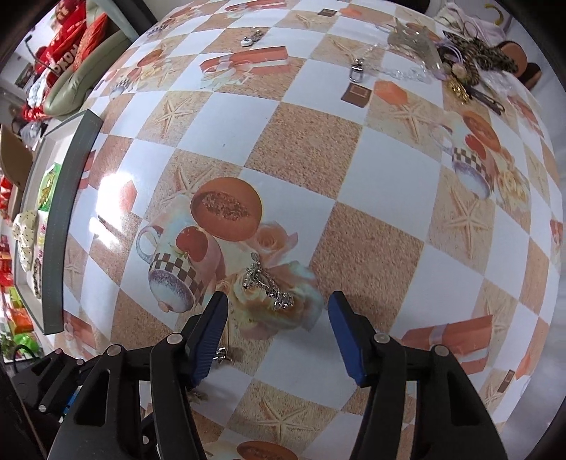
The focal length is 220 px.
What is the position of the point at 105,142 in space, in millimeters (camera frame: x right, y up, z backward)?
(-201, 117, -176)

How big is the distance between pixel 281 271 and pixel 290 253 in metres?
0.01

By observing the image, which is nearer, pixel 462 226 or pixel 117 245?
pixel 462 226

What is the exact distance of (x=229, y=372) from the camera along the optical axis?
0.416 ft

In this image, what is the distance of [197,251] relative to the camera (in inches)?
5.48

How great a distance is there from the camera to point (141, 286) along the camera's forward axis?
0.471 feet

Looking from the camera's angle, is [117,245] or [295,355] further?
[117,245]

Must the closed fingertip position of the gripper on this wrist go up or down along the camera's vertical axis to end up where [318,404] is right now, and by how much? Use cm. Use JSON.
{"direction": "down", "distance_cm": 7.3}

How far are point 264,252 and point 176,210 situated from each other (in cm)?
7.3

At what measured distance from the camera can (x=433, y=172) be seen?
120mm

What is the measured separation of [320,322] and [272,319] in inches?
1.16

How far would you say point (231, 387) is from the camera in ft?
0.41

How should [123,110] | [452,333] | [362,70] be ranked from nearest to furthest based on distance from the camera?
1. [452,333]
2. [362,70]
3. [123,110]

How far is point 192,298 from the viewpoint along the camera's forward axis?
5.36 inches

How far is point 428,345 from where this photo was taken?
109 mm

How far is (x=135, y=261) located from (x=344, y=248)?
155 millimetres

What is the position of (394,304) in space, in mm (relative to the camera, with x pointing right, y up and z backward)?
(72, -39, -117)

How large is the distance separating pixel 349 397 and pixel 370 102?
21.5 centimetres

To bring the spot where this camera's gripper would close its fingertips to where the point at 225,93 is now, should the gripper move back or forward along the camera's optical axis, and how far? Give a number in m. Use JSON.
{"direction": "forward", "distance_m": 0.024}

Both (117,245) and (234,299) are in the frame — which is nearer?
(234,299)

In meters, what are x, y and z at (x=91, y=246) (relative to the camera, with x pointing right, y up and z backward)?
(-0.187, -0.005, -0.160)

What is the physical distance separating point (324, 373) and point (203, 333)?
3.41 inches

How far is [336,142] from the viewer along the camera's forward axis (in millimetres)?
133

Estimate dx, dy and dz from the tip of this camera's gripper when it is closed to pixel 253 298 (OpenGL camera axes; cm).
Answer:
(-1.6, 0.2, -0.1)

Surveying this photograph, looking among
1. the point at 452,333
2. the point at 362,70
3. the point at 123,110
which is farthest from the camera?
the point at 123,110

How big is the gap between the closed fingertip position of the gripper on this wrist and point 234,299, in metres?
0.03

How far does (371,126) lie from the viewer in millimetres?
131
